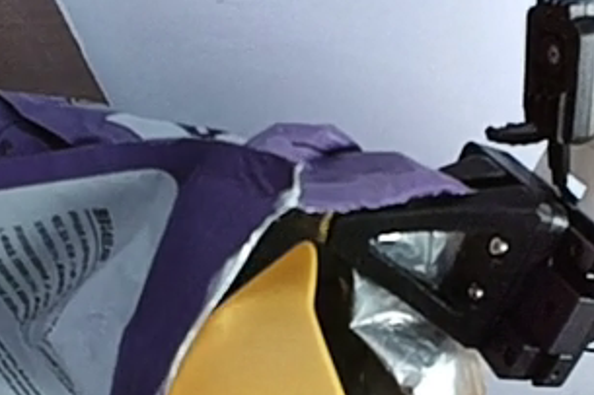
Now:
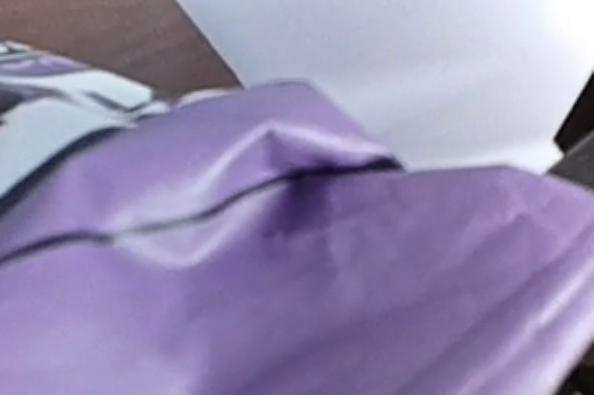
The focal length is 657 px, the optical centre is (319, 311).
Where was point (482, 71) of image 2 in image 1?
hidden
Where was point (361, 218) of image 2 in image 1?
moved
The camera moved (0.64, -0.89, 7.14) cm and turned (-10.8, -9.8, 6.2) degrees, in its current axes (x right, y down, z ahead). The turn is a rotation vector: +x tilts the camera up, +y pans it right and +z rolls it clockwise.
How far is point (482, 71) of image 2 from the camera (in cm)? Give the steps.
In image 1: hidden, so can't triangulate
Depth ≈ 60.9 cm
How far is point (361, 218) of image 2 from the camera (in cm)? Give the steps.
In image 1: it moved, so can't triangulate
Depth ≈ 6.7 cm
